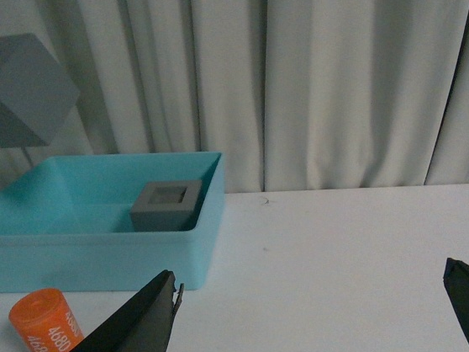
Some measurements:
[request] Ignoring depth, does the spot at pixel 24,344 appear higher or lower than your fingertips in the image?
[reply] lower
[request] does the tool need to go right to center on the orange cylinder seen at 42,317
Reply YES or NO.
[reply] NO
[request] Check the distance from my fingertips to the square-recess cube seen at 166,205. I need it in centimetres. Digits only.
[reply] 40.8
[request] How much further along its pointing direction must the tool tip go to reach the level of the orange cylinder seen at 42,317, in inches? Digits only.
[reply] 5.5
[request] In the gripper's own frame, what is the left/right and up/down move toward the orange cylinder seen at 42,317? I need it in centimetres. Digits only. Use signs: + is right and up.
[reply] [-22.6, -18.8]
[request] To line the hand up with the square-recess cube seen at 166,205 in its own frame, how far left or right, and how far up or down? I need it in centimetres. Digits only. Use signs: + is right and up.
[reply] [-15.6, -18.0]
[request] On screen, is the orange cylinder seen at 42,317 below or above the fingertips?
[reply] below
